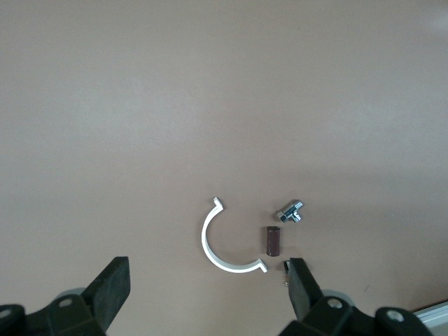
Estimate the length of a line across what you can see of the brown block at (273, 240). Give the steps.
Physical span ≈ 6.7 cm
Edge pixels: (273, 226), (273, 256)
Span in pixels = 256 - 226 = 30 px
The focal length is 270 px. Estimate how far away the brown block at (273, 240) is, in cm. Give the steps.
Depth = focal length · physical span / span in pixels = 270 · 6.7 / 30 = 60.3 cm
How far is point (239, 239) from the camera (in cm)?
61.9
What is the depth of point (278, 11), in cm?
56.7
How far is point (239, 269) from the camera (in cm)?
61.5
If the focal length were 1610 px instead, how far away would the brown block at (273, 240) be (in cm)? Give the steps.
Depth = focal length · physical span / span in pixels = 1610 · 6.7 / 30 = 359.6 cm
